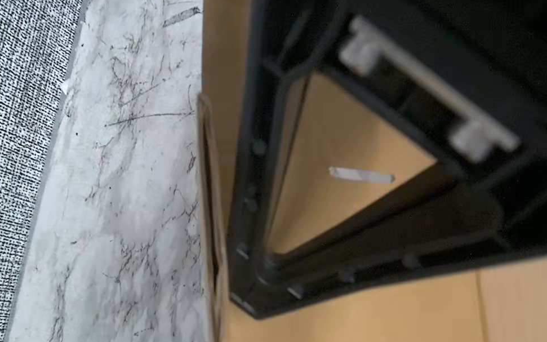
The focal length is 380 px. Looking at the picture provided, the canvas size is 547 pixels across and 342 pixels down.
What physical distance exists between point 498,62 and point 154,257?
287 mm

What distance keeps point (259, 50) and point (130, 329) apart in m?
0.284

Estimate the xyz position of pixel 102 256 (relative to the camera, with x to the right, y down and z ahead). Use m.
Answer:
(-0.157, 0.073, 0.321)

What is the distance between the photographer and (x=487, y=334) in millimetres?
198

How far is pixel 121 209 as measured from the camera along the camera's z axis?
0.330m

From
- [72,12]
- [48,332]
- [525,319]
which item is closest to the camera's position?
[525,319]

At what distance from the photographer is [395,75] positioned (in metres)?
0.067

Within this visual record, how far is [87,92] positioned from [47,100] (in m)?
0.077

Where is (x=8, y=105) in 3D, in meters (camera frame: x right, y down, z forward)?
(-0.294, -0.069, 0.394)

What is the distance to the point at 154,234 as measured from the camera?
30.8 cm

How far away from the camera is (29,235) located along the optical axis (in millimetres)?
370

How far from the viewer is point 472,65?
0.187 feet

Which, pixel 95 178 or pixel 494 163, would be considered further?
pixel 95 178

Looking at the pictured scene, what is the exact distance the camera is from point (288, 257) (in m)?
0.100

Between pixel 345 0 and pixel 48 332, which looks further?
pixel 48 332

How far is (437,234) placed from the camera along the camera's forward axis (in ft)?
0.252

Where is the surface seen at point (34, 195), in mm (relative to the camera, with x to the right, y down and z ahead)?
(-281, 25, 408)

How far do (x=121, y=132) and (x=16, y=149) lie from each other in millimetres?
146

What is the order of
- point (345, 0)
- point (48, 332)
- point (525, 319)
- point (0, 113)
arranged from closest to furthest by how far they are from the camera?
point (345, 0), point (525, 319), point (48, 332), point (0, 113)

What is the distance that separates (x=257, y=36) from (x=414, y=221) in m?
0.047

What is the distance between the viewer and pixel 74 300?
0.316 metres

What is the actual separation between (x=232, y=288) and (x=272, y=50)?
0.061 meters

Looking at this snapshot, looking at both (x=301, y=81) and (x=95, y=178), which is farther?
(x=95, y=178)
